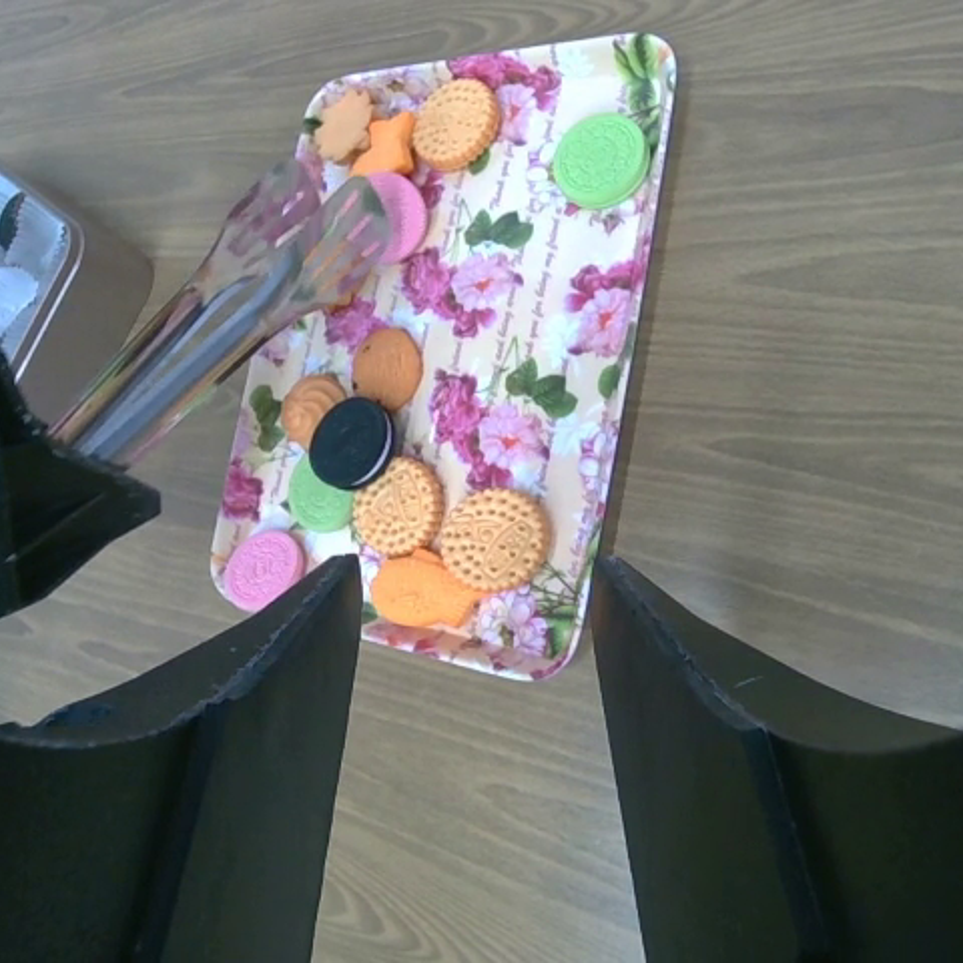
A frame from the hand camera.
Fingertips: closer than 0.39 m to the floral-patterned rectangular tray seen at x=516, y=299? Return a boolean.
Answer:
True
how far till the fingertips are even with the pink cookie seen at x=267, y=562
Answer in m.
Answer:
0.144 m
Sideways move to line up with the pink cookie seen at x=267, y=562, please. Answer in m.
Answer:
Left 0.105 m
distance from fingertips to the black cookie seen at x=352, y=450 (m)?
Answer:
0.238 m
